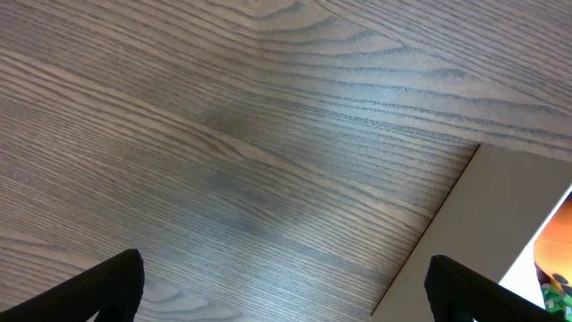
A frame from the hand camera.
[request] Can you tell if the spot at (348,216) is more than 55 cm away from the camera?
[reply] No.
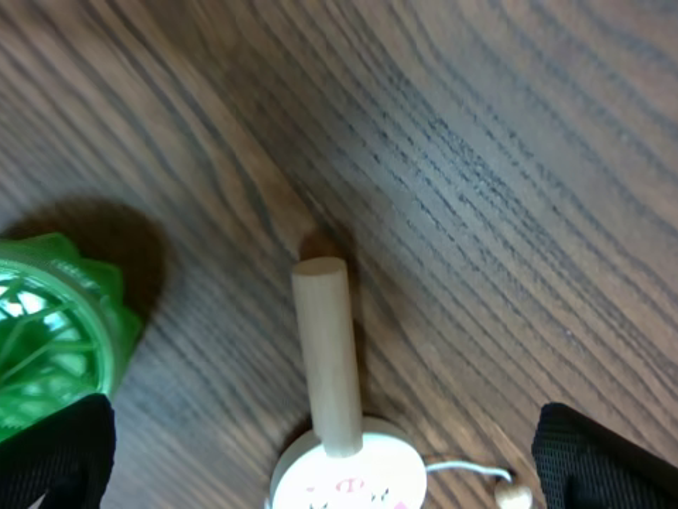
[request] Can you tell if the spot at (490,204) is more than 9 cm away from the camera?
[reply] Yes.
